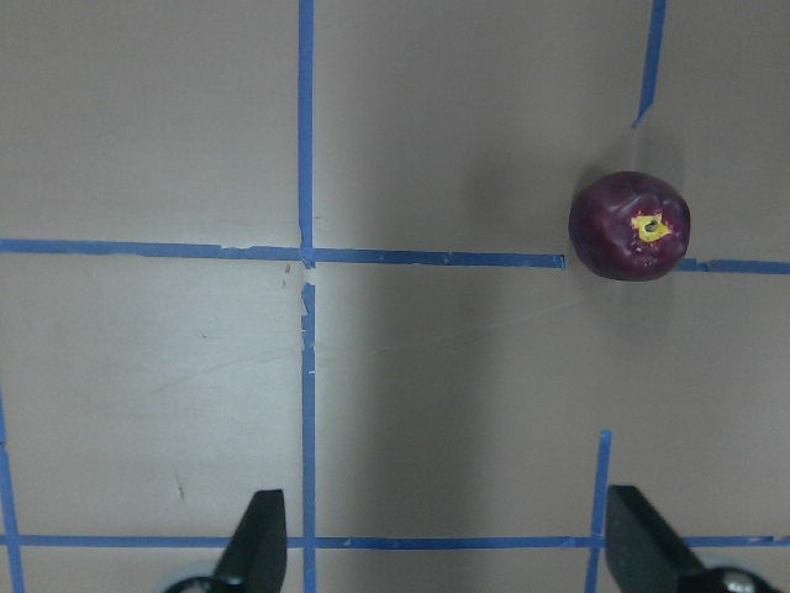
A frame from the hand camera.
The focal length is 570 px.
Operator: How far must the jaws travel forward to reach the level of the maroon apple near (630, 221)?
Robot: That'd be 207mm.
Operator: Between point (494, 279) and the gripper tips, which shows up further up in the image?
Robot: Point (494, 279) is further up in the image.
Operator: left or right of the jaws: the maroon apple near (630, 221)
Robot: The answer is right.
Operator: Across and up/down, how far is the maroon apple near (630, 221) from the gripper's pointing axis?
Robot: It's 130mm right and 83mm up in the gripper's frame.
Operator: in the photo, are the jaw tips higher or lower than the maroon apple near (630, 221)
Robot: In the photo, the jaw tips appear lower than the maroon apple near (630, 221).
